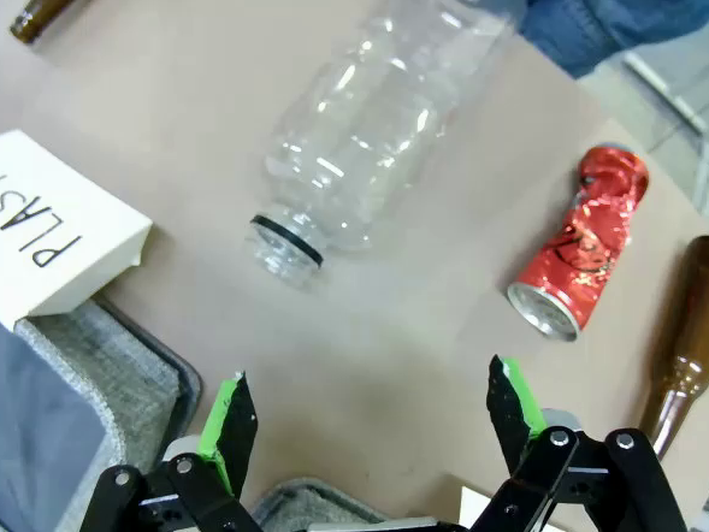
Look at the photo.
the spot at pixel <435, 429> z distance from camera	9.2 inches
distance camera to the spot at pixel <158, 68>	10.7 inches
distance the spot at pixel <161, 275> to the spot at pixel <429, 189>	6.7 inches
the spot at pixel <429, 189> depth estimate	10.3 inches
